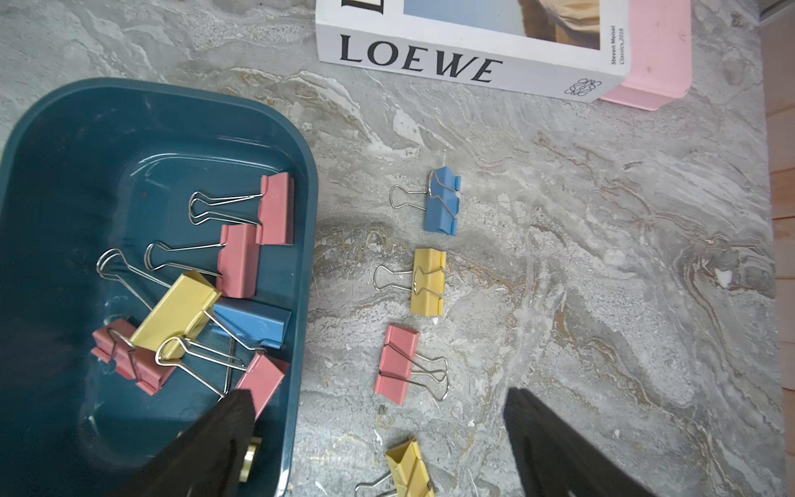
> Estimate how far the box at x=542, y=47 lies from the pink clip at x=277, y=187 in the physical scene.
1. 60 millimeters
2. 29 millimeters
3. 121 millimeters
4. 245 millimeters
4. 245 millimeters
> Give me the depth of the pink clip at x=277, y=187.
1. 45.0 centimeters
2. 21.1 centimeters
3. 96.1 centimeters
2. 21.1 centimeters
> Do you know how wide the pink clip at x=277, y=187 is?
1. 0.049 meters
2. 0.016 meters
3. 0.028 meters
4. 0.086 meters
3. 0.028 meters
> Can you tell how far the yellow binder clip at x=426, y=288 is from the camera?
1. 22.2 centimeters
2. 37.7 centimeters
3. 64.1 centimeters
1. 22.2 centimeters
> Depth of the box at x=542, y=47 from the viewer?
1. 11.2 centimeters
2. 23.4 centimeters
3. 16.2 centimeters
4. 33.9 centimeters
2. 23.4 centimeters
